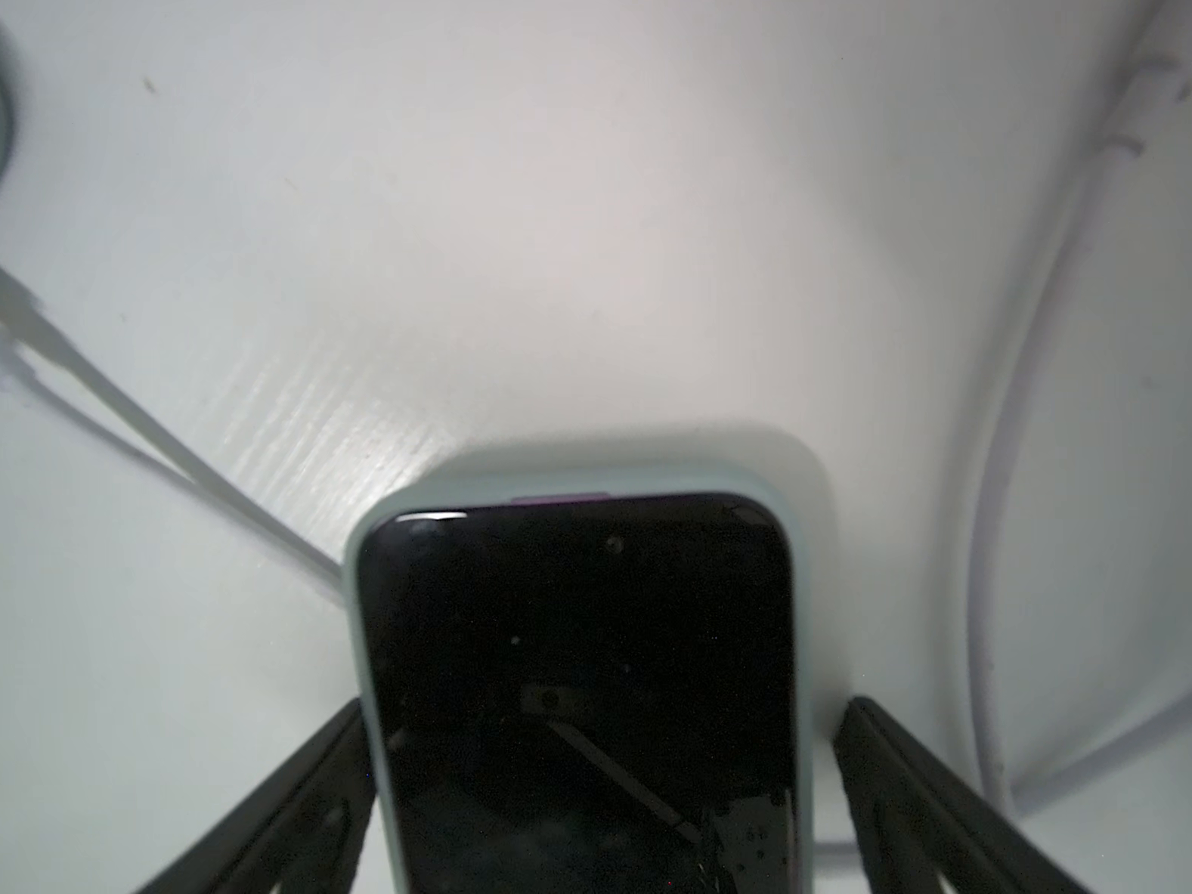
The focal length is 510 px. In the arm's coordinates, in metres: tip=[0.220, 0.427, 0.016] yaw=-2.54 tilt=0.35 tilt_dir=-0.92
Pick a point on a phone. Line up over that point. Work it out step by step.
Phone: at (577, 643)
Where the gripper would land: (610, 723)
Gap right in the image ≈ -0.006 m
Gap up in the image ≈ 0.020 m
Image right, in the arm's axes = (cos(yaw), sin(yaw)) = (cos(-2.54), sin(-2.54)) = (-0.824, -0.566)
Image up, in the arm's axes = (-sin(yaw), cos(yaw)) = (0.566, -0.824)
Move = gap right × image right + gap up × image up = -0.006 × (-0.824, -0.566) + 0.020 × (0.566, -0.824) = (0.016, -0.013) m
Target = tip + move = (0.220, 0.427) + (0.016, -0.013) = (0.236, 0.414) m
Length of the move = √(0.016² + (-0.013)²) = 0.021 m
Lined up already (within 0.02 m)? 0.021 ≥ 0.02, so no
